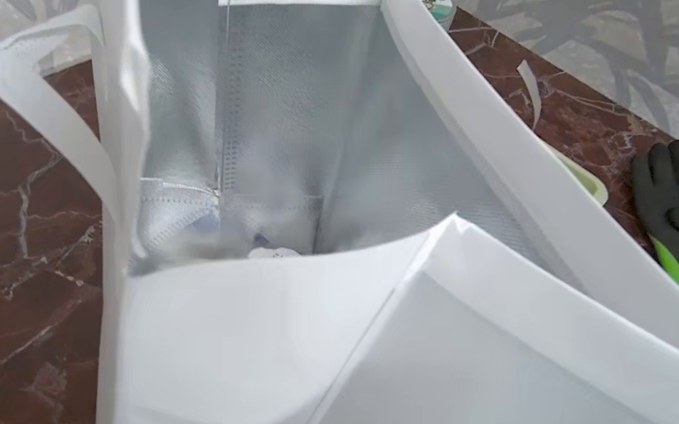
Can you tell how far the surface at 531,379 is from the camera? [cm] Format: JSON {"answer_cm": 13.8}
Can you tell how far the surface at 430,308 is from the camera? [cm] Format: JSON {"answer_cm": 13.3}
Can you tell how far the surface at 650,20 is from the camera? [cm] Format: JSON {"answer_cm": 70.6}
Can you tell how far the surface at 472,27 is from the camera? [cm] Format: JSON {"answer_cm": 76.0}
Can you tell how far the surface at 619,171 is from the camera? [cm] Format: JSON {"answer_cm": 61.5}
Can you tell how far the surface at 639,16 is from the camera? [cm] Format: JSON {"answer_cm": 71.3}
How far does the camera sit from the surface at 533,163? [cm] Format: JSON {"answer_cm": 18.5}
